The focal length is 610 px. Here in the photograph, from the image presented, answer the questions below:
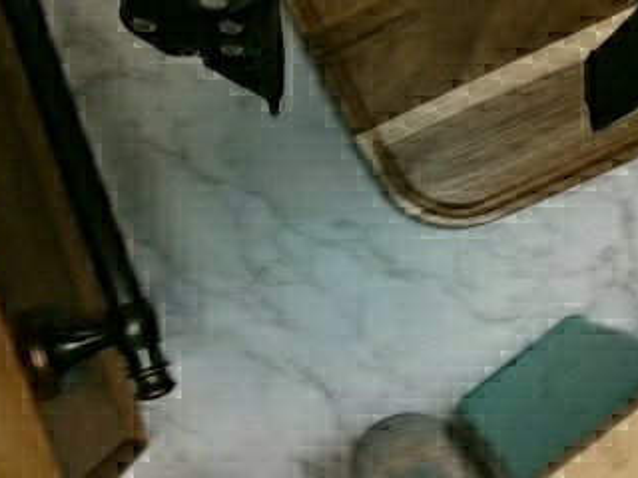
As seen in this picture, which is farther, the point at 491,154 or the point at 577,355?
the point at 491,154

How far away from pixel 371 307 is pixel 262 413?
107mm

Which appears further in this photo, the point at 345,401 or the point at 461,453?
the point at 345,401

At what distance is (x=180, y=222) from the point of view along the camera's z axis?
0.432 m

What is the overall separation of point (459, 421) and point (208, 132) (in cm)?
26.3

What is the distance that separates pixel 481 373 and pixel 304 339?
12.3 centimetres

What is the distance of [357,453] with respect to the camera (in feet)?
1.378

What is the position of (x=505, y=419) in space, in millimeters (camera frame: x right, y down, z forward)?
(108, 105, 361)

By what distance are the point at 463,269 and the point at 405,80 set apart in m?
0.133

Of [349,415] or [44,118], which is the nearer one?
[44,118]

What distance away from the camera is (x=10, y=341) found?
1.014 feet

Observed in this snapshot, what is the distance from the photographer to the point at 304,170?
1.399 feet

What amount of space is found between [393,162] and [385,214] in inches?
1.45

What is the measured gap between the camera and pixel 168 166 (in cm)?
43.1

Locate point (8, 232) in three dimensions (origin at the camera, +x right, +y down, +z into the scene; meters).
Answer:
(-0.178, -0.004, 0.352)

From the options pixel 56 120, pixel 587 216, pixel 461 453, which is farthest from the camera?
pixel 587 216

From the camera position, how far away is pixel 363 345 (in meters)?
0.427

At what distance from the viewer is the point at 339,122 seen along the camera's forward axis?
1.391 feet

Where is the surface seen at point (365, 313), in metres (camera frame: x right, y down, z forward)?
(0.032, 0.052, 0.426)

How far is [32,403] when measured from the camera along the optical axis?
31.0 centimetres

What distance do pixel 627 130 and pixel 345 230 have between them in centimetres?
19.5

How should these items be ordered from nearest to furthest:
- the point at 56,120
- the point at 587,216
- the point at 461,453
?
the point at 56,120 < the point at 461,453 < the point at 587,216

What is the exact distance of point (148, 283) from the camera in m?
0.434
